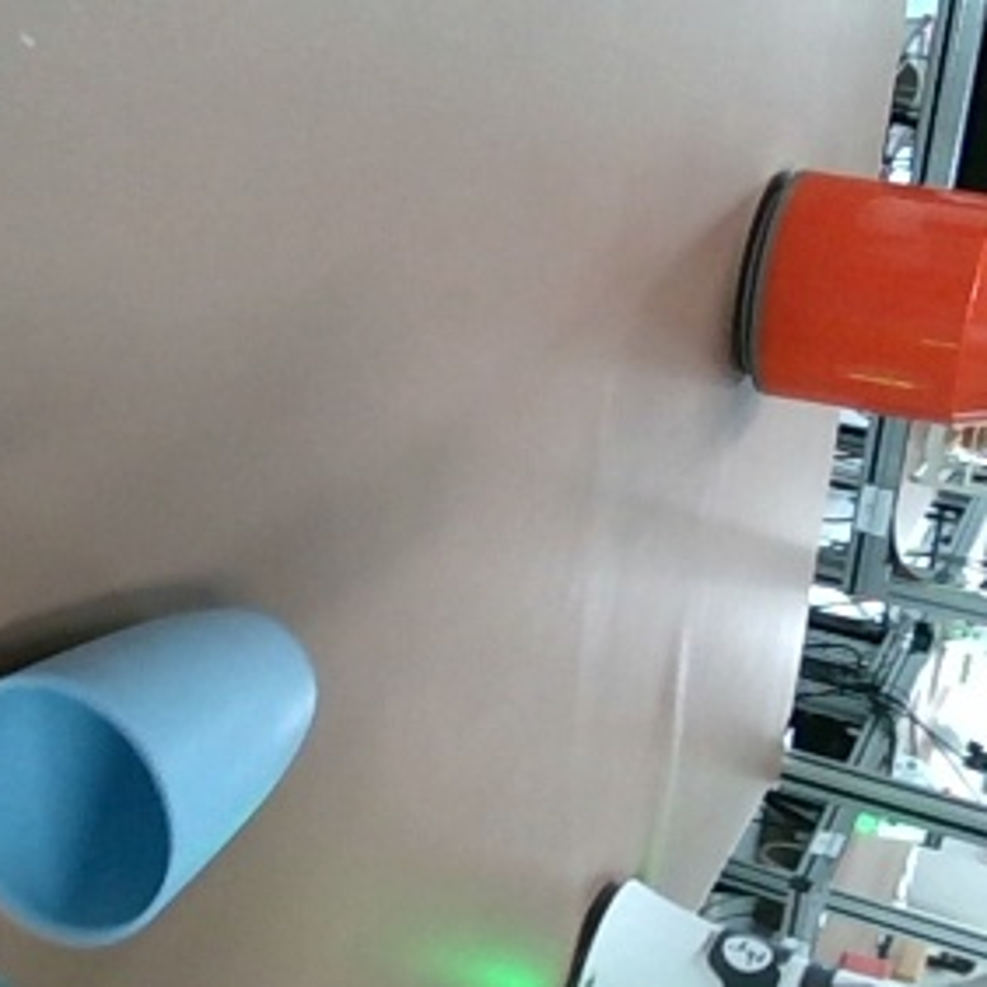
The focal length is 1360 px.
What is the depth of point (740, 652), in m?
1.31
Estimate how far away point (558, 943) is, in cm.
96.4
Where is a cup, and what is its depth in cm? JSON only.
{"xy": [120, 796], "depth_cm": 41.9}
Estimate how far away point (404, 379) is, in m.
0.58
